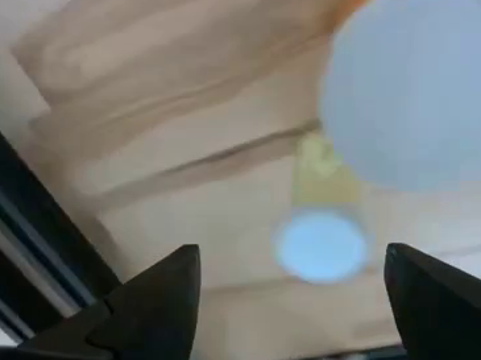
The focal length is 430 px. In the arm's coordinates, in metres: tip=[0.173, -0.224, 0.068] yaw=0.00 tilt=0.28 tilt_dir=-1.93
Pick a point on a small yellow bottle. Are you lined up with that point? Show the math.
Small yellow bottle: at (322, 241)
Where the gripper would land: (294, 226)
Offset right in the image: about 0.008 m
Offset up in the image: about -0.003 m
Image right, in the arm's axes = (cos(yaw), sin(yaw)) = (cos(0.00), sin(0.00)) = (1.000, 0.000)
Image up, in the arm's axes = (-sin(yaw), cos(yaw)) = (0.000, 1.000)
Move = offset right * image right + offset up * image up = 0.008 * (1.000, 0.000) + (-0.003) * (0.000, 1.000) = (0.008, -0.003) m
Goal = tip + move = (0.173, -0.224) + (0.008, -0.003) = (0.181, -0.227) m
Distance to move = sqrt(0.008^2 + (-0.003)^2) = 0.009 m
Lined up (within 0.02 m)? 0.009 < 0.02, so yes
